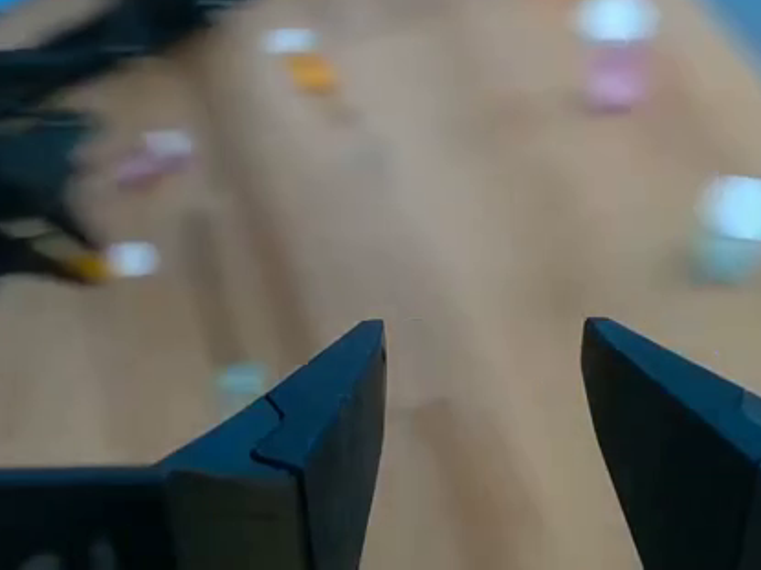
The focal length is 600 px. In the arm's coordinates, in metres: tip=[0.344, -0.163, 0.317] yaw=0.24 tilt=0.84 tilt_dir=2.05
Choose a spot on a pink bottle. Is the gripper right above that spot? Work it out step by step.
Pink bottle: at (618, 17)
Going straight down, the gripper lands at: (562, 449)
Gap right in the picture ≈ 0.044 m
Gap up in the picture ≈ 0.176 m
Picture right, in the arm's axes = (cos(yaw), sin(yaw)) = (cos(0.24), sin(0.24)) = (0.971, 0.238)
Picture up, in the arm's axes = (-sin(yaw), cos(yaw)) = (-0.238, 0.971)
Move = gap right × picture right + gap up × picture up = 0.044 × (0.971, 0.238) + 0.176 × (-0.238, 0.971) = (0.001, 0.181) m
Target = tip + move = (0.344, -0.163) + (0.001, 0.181) = (0.345, 0.018) m
Distance to move = √(0.001² + 0.181²) = 0.181 m
Lined up (within 0.02 m)? 0.181 ≥ 0.02, so no
